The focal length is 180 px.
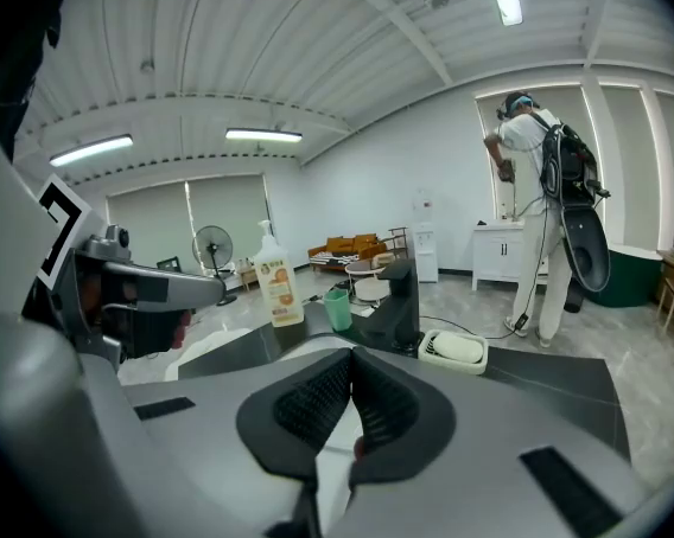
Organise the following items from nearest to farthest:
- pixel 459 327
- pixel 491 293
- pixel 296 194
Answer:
pixel 459 327
pixel 491 293
pixel 296 194

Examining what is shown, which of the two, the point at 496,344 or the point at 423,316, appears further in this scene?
the point at 423,316

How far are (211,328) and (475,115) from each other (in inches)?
183.80

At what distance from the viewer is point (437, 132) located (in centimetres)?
196.7

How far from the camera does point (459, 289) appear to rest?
6.483 ft

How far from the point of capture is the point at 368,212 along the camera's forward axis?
329.8 cm

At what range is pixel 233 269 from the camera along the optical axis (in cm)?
365.3

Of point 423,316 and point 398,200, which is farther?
point 398,200

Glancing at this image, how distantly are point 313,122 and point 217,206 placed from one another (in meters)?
2.62

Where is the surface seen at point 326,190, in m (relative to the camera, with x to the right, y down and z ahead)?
(-0.251, -1.812, 3.919)

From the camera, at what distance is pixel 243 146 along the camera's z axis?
300.5cm

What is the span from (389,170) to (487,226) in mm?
1852

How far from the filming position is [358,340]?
408 mm

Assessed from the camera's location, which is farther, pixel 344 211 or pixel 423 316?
pixel 344 211

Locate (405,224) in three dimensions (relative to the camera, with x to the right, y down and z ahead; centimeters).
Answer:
(114.1, -74.6, 282.4)

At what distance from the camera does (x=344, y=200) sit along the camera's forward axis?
11.951 feet

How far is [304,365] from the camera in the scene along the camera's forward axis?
0.08 m

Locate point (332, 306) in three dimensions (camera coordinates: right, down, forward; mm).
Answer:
(-11, 91, 435)

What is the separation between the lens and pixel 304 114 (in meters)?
2.26

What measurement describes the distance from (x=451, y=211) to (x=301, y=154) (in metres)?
3.75

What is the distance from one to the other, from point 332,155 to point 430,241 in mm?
2812

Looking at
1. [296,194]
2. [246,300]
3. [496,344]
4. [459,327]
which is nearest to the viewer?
[496,344]

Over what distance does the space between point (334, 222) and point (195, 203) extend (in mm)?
3061
